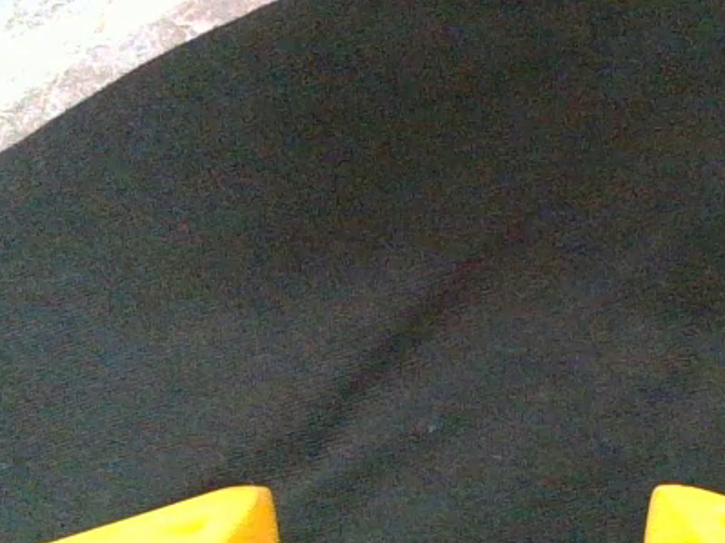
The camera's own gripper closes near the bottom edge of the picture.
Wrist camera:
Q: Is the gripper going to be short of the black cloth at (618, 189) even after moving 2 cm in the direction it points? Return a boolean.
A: true
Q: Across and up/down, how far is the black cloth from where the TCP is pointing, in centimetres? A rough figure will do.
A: right by 3, then up by 3
